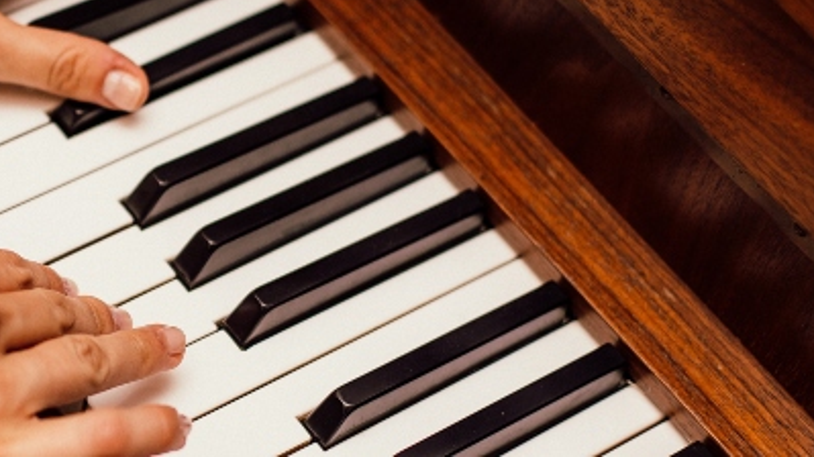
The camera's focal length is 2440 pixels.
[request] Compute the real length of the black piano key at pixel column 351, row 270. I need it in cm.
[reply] I'd put the black piano key at pixel column 351, row 270 at 9.2cm.
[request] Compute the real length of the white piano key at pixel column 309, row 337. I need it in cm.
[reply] I'd put the white piano key at pixel column 309, row 337 at 13.9cm.
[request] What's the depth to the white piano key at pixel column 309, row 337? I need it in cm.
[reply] Close to 77.0cm.
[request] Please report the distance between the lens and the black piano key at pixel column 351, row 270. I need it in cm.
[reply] 77.9cm, roughly.
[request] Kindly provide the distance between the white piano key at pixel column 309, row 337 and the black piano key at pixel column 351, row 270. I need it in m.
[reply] Just about 0.026m.
